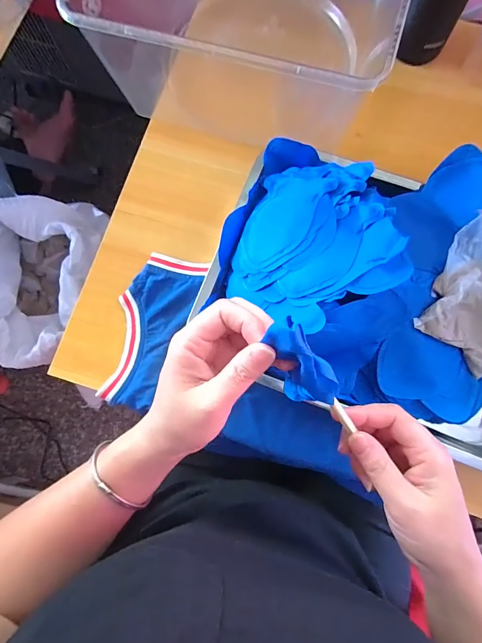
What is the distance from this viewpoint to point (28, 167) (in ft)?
3.021

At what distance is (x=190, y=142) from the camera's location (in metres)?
0.466

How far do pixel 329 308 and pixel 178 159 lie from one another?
0.974 ft

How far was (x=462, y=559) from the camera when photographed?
0.224m

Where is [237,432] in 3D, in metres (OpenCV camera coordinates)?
(-0.003, 0.118, 0.374)

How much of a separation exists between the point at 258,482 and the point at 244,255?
0.252 m

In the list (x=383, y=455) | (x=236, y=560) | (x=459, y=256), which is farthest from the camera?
(x=459, y=256)

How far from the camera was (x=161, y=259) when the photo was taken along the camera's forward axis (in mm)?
412

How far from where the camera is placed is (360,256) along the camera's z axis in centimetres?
30.4

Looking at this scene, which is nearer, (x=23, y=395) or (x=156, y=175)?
(x=156, y=175)

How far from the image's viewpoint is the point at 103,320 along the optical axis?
40.0cm

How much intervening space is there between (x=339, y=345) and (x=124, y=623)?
0.247 m

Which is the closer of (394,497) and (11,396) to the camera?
(394,497)

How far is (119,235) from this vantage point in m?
0.416

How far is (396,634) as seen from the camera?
0.200 metres

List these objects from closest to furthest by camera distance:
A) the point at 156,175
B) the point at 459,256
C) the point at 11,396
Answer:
1. the point at 459,256
2. the point at 156,175
3. the point at 11,396

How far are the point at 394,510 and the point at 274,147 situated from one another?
367 mm

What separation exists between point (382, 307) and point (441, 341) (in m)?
0.080

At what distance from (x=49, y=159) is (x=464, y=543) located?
1127mm

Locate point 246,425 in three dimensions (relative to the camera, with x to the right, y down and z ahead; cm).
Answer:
(0.6, 11.1, 37.4)

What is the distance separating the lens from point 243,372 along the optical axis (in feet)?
0.695

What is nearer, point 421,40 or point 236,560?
point 236,560

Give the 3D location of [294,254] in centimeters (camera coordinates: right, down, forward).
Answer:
(4.8, -5.9, 31.2)
